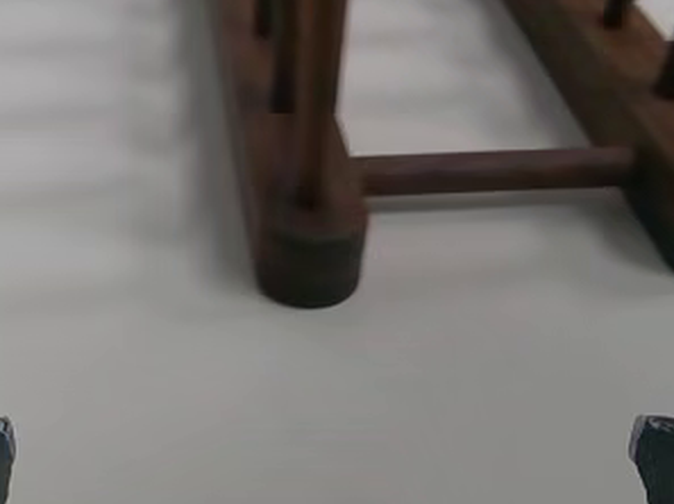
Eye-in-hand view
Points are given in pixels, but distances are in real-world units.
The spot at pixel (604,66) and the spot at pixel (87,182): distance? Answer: ~134 millimeters
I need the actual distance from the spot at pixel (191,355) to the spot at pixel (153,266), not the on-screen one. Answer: I get 29 millimeters.
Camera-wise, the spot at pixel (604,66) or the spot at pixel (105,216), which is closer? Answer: The spot at pixel (105,216), it seems.
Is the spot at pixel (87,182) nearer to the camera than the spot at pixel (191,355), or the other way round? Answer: That's the spot at pixel (191,355).
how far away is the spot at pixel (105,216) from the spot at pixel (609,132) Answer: About 127 millimeters apart.
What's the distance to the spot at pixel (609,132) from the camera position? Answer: About 238 millimeters.
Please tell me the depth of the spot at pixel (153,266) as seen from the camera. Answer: The spot at pixel (153,266) sits about 191 millimeters away.
